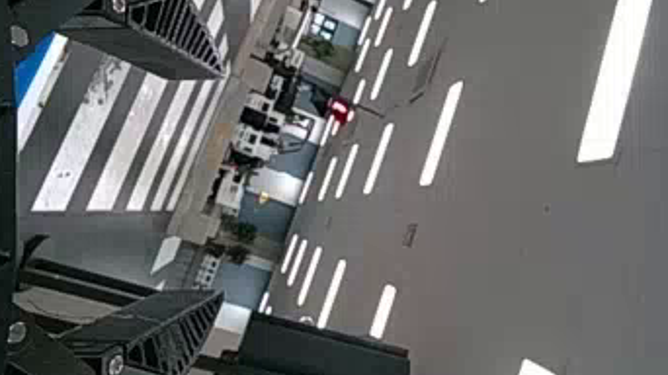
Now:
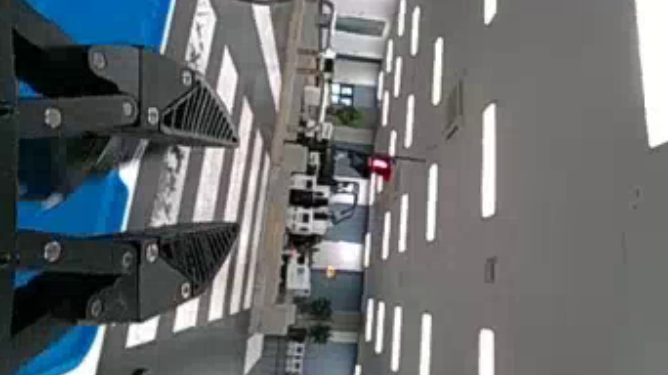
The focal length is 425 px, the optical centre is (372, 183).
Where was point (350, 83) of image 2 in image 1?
[335, 18]
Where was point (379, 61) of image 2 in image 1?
[370, 5]
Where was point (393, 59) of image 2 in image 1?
[384, 8]
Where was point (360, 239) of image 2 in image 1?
[302, 175]
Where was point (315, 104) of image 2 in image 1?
[293, 28]
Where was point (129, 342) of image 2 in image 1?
[37, 206]
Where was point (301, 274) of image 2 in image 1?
[234, 192]
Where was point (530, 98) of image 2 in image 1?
[495, 87]
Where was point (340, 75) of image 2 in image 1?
[327, 6]
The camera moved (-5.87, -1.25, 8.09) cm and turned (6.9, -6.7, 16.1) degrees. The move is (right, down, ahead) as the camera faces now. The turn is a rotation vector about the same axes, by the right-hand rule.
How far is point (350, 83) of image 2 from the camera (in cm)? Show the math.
Same point in image 1: (335, 18)
Lens distortion: small
Corrected for the turn = (335, 18) rotated by (-6.9, 6.7, -16.1) degrees = (349, 84)
Parallax in x = 349 − 350 = -1 px, too small to triangulate
Depth by eye ≈ 1232.2 cm
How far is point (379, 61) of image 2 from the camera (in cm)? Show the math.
Same point in image 1: (370, 5)
Lens distortion: small
Corrected for the turn = (370, 5) rotated by (-6.9, 6.7, -16.1) degrees = (378, 62)
Parallax in x = 378 − 379 = -1 px, too small to triangulate
Depth by eye ≈ 1246.4 cm
